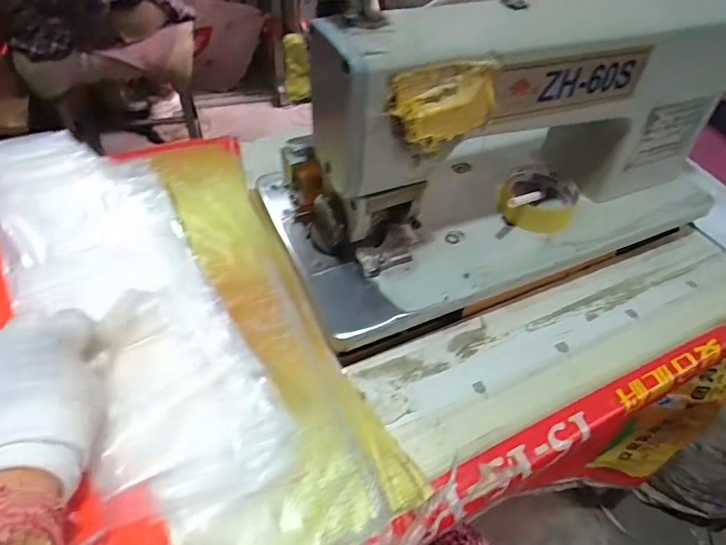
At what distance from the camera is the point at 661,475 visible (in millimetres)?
1036

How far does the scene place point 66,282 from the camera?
40.7cm

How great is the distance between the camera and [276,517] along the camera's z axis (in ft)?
1.078

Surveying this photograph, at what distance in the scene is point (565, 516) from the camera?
1.052 m

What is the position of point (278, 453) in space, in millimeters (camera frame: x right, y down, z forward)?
(-59, 127, 349)

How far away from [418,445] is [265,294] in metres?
0.187

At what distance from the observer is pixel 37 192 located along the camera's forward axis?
475mm

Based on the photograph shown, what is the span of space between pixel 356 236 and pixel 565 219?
21.8cm

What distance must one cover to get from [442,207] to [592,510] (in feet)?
2.872

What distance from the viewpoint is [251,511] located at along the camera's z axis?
325mm

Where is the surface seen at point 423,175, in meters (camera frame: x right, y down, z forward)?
(0.051, -0.082, 0.396)

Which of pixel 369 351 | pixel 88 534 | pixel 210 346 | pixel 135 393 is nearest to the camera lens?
pixel 88 534

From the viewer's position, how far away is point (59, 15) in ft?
3.819

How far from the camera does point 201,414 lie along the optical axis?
0.347 meters

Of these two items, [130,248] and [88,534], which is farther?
[130,248]

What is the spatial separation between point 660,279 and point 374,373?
1.187 feet

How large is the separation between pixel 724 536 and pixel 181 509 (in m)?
1.306

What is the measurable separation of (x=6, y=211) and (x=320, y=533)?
39.0 cm

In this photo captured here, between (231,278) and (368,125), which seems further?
(231,278)

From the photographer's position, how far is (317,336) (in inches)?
16.40

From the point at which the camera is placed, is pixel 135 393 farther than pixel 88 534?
Yes

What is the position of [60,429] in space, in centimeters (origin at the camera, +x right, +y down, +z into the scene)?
(-16.3, 8.4, 27.4)

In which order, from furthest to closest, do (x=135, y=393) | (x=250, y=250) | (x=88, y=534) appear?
(x=250, y=250), (x=135, y=393), (x=88, y=534)
